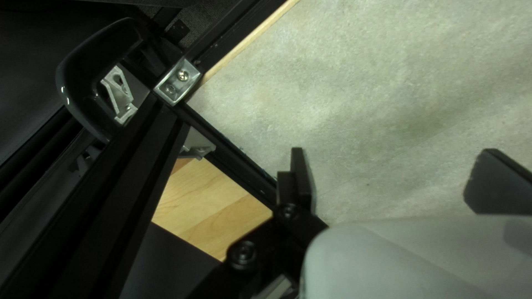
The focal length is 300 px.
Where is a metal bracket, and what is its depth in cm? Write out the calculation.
Location: (180, 80)
Endpoints: (163, 98), (193, 65)
Span in the image = √((193 - 163)² + (98 - 65)²) = 45 px
True span ≈ 3.4 cm
Depth = focal length × true span / span in the image = 300 × 3.4 / 45 = 22.7 cm
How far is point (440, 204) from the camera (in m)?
0.328
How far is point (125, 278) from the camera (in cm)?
13.8
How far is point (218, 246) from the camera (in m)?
0.380
